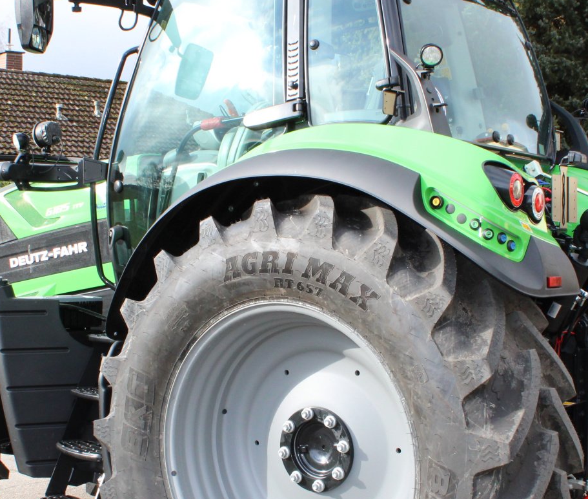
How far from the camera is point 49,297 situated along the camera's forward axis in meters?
4.05

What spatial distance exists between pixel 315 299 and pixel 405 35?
1104 mm

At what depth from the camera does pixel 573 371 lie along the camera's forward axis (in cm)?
340

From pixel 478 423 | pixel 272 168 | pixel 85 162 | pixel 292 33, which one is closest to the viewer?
pixel 478 423

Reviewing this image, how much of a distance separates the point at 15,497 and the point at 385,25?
3850 mm

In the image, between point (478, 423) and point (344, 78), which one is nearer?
point (478, 423)

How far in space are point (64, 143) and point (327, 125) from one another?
72.5 ft

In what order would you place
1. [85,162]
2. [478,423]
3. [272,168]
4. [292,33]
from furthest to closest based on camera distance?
[85,162]
[292,33]
[272,168]
[478,423]

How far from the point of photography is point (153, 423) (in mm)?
2952

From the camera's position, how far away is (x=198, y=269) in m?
2.84

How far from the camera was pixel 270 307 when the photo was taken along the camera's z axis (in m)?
2.77

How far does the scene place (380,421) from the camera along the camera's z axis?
2.75 m

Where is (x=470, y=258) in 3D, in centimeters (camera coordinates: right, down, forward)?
(48, 3, 251)

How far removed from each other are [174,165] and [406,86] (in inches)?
45.0

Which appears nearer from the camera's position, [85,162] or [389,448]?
[389,448]

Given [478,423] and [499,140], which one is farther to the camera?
[499,140]

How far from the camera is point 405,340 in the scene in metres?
2.44

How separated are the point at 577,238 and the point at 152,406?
150cm

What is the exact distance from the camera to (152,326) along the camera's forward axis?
293 centimetres

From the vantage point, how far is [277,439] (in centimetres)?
300

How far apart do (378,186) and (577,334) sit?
1.27 metres

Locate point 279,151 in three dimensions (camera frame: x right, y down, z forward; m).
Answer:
(-0.05, -0.30, 2.84)

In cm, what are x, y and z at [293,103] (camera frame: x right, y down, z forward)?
(0, -52, 328)
